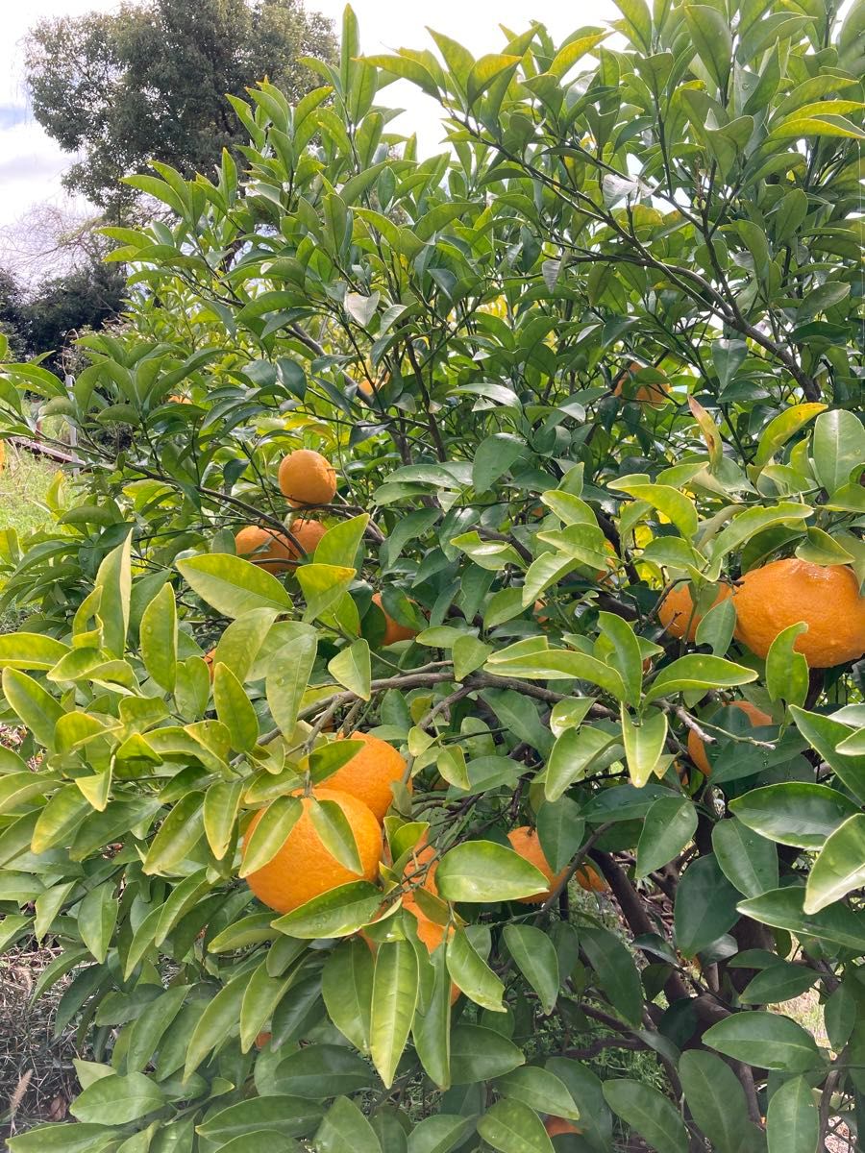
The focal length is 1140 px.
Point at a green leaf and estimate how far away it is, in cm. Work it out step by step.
Location: (434, 1025)
Endpoints: (433, 1083), (438, 949)
Size in the image = √((438 - 433)² + (1083 - 949)²) = 134 px
Actual size ≈ 7.6 cm
Distance = focal length · actual size / size in the image = 1140 · 7.6 / 134 = 64.7 cm
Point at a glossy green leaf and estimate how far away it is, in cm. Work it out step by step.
Location: (233, 584)
Endpoints: (178, 566), (290, 603)
Size in the image = √((290 - 178)² + (603 - 566)²) = 118 px
Actual size ≈ 7.3 cm
Distance = focal length · actual size / size in the image = 1140 · 7.3 / 118 = 70.5 cm
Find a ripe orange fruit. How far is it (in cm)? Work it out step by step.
Location: (312, 857)
Endpoints: (255, 894), (374, 818)
Size in the image = √((374 - 255)² + (894 - 818)²) = 141 px
Actual size ≈ 8.0 cm
Distance = focal length · actual size / size in the image = 1140 · 8.0 / 141 = 64.7 cm
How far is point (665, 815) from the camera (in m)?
0.699
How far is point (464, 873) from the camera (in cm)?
64.7
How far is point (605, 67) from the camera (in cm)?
95.1
